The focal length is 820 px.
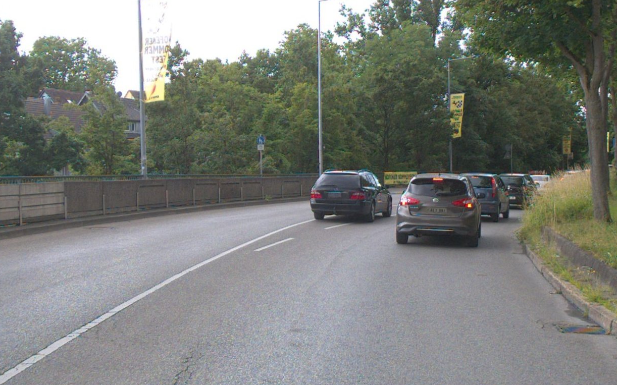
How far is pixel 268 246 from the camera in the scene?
1652 cm

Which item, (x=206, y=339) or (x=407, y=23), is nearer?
(x=206, y=339)

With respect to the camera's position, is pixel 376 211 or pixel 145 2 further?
pixel 145 2

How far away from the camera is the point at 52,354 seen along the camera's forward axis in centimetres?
671

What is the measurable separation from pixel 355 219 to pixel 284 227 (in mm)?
4183

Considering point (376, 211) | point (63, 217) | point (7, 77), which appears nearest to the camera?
point (63, 217)

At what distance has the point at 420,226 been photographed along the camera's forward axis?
17.4 meters

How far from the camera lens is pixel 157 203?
25543 mm

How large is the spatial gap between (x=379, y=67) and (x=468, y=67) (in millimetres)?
11559

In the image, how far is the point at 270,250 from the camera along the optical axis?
51.4 ft

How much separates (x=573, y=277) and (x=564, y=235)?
3.83m

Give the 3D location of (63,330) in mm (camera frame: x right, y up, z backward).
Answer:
(-2290, -1234, -7659)

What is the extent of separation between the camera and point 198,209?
27.5 metres

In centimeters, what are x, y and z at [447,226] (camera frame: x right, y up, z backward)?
(291, -68, -1711)

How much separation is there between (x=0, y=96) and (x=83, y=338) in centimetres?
2482

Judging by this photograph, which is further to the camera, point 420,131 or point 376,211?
point 420,131

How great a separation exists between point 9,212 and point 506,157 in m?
66.9

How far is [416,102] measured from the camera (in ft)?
223

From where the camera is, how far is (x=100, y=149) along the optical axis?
38895 millimetres

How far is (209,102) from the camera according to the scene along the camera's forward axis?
2217 inches

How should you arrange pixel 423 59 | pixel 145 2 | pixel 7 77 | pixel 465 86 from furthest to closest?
pixel 465 86 → pixel 423 59 → pixel 7 77 → pixel 145 2

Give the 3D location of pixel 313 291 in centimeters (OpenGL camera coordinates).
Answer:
(6, -123, -1066)

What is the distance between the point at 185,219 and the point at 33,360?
17.1 metres
